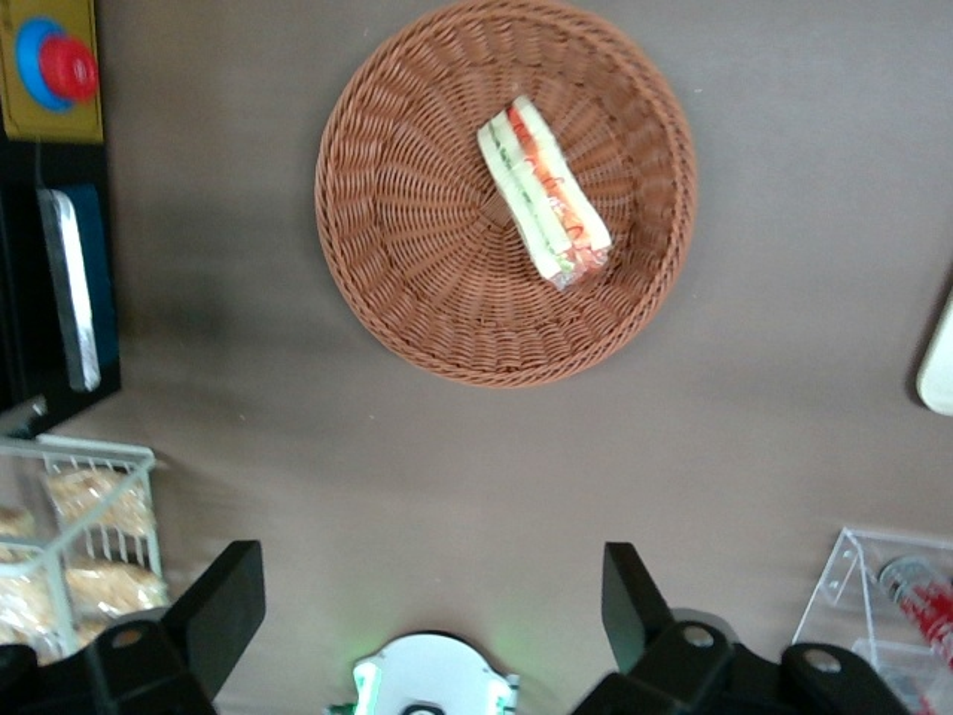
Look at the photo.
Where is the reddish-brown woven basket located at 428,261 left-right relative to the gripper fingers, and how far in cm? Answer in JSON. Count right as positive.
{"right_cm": -3.2}
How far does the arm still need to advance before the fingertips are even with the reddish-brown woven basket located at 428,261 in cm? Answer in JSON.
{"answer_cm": 36.5}
